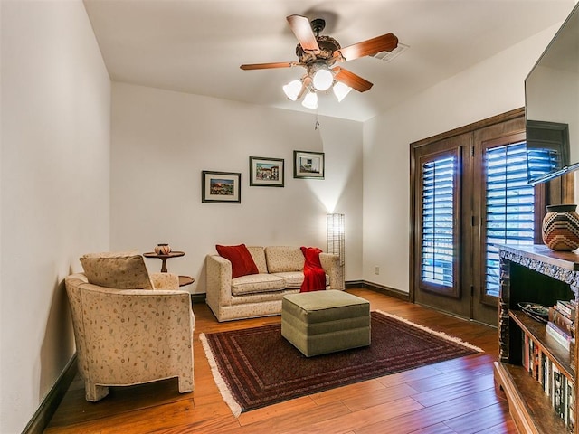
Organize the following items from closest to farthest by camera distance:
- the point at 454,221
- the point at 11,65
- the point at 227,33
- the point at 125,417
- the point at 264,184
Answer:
1. the point at 11,65
2. the point at 125,417
3. the point at 227,33
4. the point at 454,221
5. the point at 264,184

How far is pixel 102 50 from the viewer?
10.2 feet

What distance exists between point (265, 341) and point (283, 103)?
3.20 meters

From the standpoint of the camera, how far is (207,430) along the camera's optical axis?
65.0 inches

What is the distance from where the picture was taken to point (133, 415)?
5.85ft

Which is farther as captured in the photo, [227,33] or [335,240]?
[335,240]

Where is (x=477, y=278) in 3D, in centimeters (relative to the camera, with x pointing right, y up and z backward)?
(201, -65, -341)

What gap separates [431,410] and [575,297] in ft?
3.54

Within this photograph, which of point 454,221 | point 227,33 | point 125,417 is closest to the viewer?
point 125,417

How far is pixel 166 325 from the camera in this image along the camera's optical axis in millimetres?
1917

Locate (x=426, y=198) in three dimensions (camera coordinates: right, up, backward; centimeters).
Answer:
(175, 24, -406)

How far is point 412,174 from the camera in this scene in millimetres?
4281

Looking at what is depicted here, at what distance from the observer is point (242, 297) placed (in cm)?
355

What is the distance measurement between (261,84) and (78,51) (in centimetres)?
197

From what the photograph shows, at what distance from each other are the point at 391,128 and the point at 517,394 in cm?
374

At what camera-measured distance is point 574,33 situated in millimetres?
1576

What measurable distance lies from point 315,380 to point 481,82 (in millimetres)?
3342

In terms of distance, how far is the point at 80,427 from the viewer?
1680mm

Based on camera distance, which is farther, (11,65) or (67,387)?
(67,387)

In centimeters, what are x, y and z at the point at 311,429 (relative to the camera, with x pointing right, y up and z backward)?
(11, -110, -165)

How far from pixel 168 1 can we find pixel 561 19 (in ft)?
10.3

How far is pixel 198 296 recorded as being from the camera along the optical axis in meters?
4.20

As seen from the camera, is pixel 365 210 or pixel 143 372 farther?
pixel 365 210
